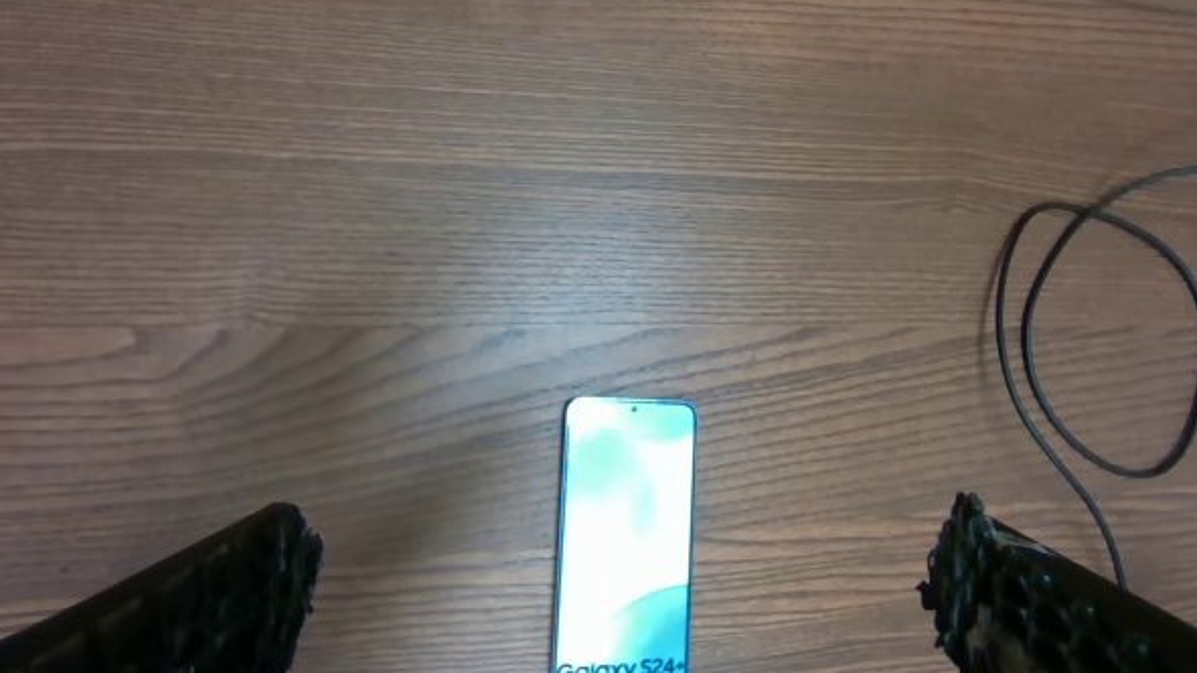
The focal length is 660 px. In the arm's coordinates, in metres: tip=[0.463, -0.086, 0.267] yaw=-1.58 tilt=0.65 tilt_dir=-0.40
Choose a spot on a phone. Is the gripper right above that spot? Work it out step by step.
Phone: at (628, 436)
Spot straight below the gripper: (489, 435)
Offset right in the picture ≈ 0.075 m
Offset up in the picture ≈ 0.000 m
Picture right, in the arm's axes = (cos(yaw), sin(yaw)) = (cos(-1.58), sin(-1.58)) = (-0.009, -1.000)
Picture up, in the arm's axes = (-sin(yaw), cos(yaw)) = (1.000, -0.009)
Move = offset right × picture right + offset up × picture up = 0.075 × (-0.009, -1.000) + 0.000 × (1.000, -0.009) = (-0.001, -0.075) m
Goal = tip + move = (0.463, -0.086) + (-0.001, -0.075) = (0.462, -0.161) m
Length of the move = √((-0.001)² + (-0.075)²) = 0.075 m
Lined up (within 0.02 m)? 0.075 ≥ 0.02, so no
